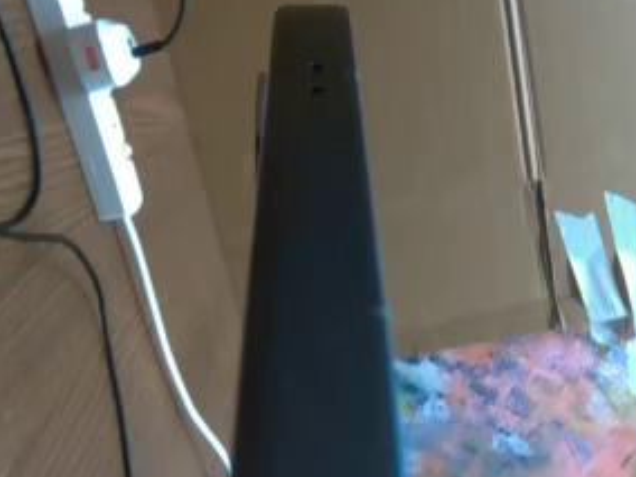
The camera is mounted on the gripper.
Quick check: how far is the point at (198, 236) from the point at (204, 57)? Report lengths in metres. about 0.241 m
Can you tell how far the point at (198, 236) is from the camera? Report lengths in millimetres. about 892 mm
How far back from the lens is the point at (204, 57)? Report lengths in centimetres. about 95.5 cm
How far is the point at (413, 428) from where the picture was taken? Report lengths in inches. about 43.7 in
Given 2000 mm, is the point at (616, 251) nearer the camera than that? yes
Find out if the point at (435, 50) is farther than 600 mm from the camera yes
